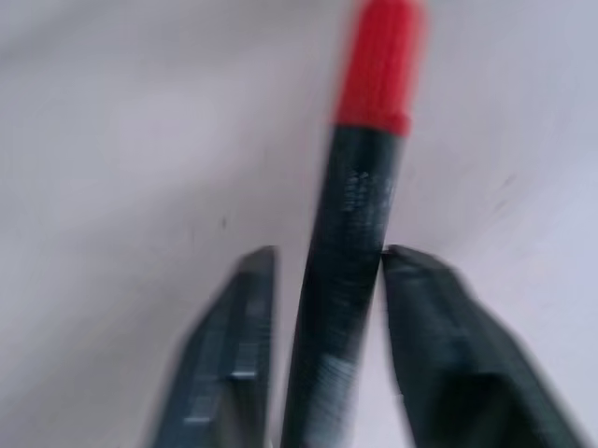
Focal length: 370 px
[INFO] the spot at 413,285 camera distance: 7.6 centimetres
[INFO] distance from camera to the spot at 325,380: 8.6 centimetres
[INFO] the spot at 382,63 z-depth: 8.4 centimetres
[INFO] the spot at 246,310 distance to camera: 7.0 centimetres
